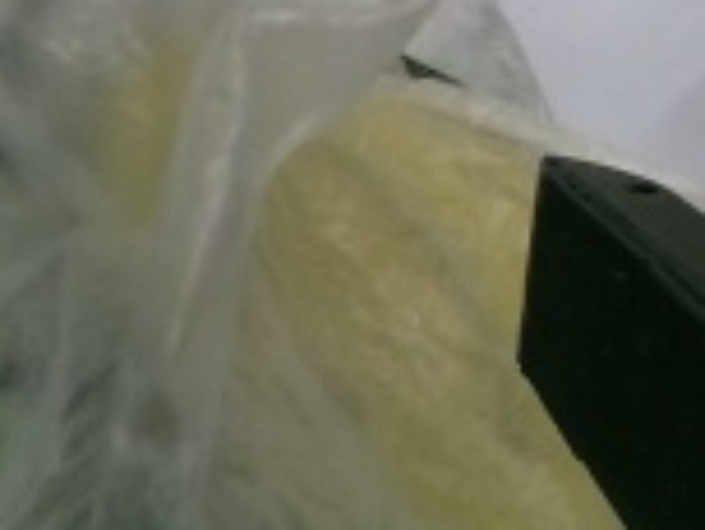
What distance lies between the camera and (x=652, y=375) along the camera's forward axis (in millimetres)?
87

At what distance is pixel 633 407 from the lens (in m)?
0.09

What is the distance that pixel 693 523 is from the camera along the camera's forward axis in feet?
0.27

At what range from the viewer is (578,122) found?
0.26 metres

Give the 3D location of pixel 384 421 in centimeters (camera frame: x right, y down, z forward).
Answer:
(0.5, 2.8, 19.0)

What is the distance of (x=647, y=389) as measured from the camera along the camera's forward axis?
8.7 cm

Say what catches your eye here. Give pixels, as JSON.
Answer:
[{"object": "bag", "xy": [172, 29]}]

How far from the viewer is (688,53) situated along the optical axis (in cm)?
27.5

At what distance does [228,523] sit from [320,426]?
24 mm

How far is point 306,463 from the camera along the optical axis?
185mm

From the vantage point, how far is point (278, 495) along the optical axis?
0.18m

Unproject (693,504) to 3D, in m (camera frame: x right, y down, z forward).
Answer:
(0.025, 0.017, 0.082)
